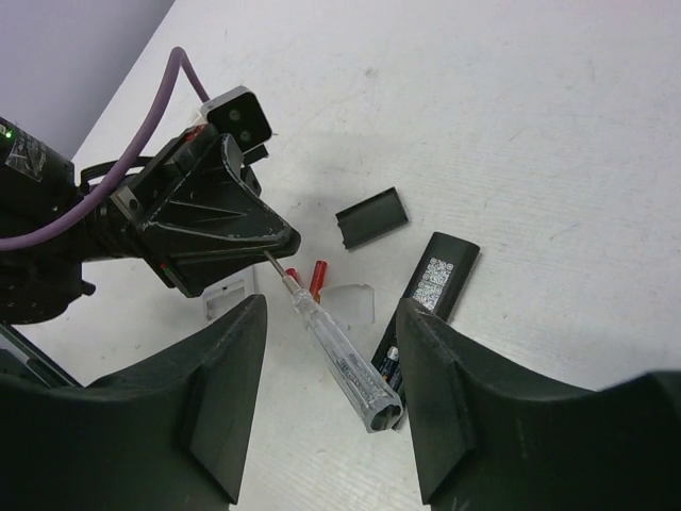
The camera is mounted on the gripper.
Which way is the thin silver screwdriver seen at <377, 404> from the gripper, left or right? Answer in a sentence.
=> The side of the gripper that the thin silver screwdriver seen at <377, 404> is on is the right.
